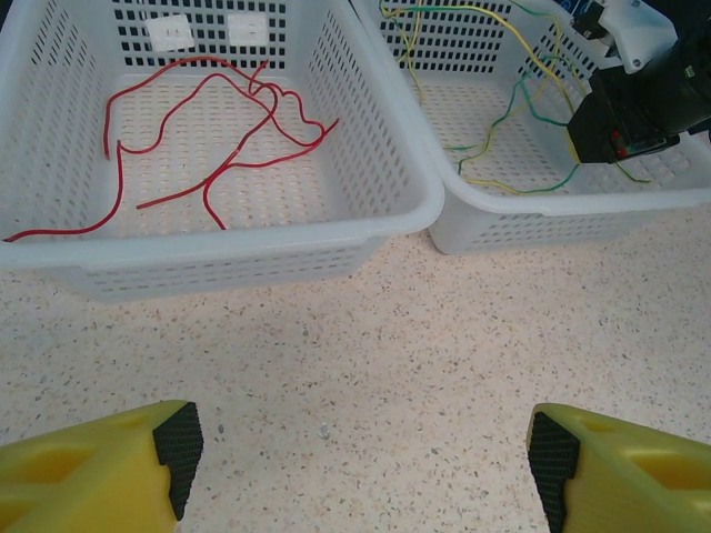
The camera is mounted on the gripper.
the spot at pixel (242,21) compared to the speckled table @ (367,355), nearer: the speckled table @ (367,355)
